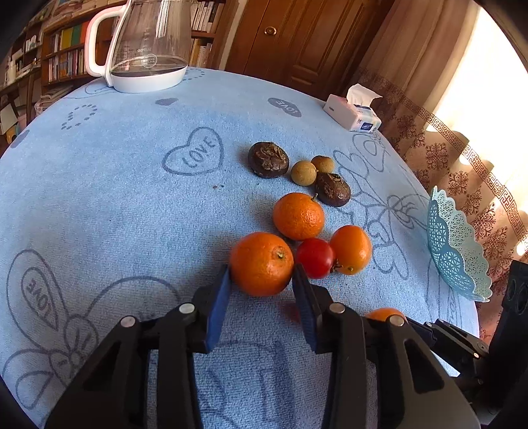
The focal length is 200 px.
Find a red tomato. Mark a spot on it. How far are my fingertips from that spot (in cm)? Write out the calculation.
Where the fingertips would meet: at (261, 270), depth ≈ 13.1 cm
Red tomato: at (314, 257), depth ≈ 13.0 cm
Forward = object depth − fingertip depth = 13.0 − 13.1 = -0.1 cm
Right of the fingertips ≈ 3.5 cm
Down from the fingertips ≈ -0.8 cm
Total distance = √(forward² + right² + down²) = √((-0.1)² + 3.5² + (-0.8)²) = 3.6 cm
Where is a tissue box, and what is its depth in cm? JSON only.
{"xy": [355, 111], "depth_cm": 35.0}
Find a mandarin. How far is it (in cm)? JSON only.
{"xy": [261, 263], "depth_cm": 10.7}
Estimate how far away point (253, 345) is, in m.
0.103
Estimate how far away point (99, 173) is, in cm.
13.2
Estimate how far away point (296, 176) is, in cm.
19.6
